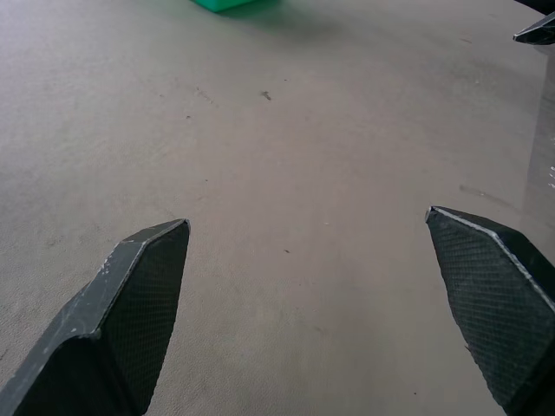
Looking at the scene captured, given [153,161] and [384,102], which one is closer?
[153,161]

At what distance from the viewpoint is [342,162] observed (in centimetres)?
18.4

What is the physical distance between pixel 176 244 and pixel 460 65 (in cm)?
33.3

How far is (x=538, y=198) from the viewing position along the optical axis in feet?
0.67

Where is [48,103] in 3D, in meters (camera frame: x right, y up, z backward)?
(-0.112, 0.052, -0.164)

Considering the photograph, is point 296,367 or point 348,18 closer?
point 296,367

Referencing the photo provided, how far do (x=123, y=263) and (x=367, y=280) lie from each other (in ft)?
0.32

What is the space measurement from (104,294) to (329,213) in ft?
0.37

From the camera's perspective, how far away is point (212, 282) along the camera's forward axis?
0.408ft

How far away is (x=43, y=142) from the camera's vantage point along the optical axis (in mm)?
149

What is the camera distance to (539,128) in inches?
10.46

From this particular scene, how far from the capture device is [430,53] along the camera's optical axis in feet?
1.05

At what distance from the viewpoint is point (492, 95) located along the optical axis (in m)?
0.29

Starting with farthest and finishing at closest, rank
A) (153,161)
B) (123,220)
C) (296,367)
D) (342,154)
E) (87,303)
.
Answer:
(342,154) > (153,161) > (123,220) > (296,367) > (87,303)

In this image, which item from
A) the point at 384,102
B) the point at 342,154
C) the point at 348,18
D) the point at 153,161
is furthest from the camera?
the point at 348,18

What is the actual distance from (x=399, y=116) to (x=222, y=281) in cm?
17.1

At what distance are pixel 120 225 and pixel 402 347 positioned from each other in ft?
0.37

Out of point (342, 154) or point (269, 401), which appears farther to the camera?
point (342, 154)

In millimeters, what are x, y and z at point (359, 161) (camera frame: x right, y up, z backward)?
(44, 26, -187)

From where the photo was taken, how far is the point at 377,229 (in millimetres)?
157

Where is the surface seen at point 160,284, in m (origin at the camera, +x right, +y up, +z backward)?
(-0.027, -0.017, -0.079)

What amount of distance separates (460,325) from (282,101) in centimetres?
16.3

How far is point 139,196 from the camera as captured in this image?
142 mm
